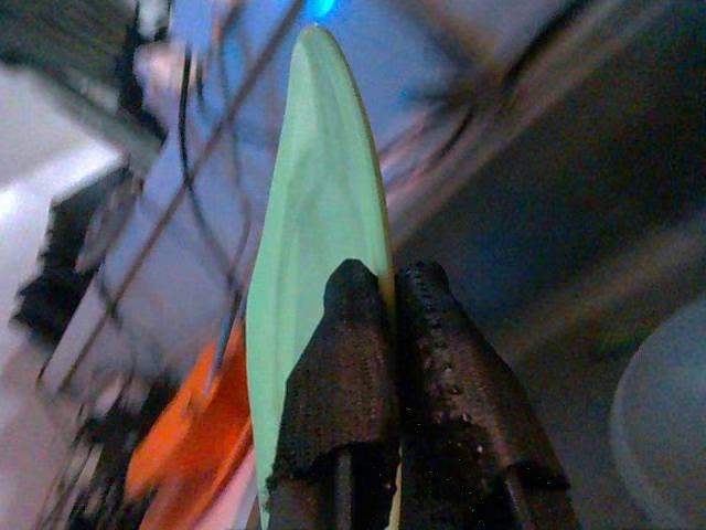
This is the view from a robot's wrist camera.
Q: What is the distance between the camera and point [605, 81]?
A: 317 millimeters
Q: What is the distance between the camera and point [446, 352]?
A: 66 millimeters
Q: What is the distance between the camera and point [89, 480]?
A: 664 millimeters
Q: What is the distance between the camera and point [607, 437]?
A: 326 millimeters
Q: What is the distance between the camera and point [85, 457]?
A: 687 millimeters
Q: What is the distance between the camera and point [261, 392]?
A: 228 millimeters
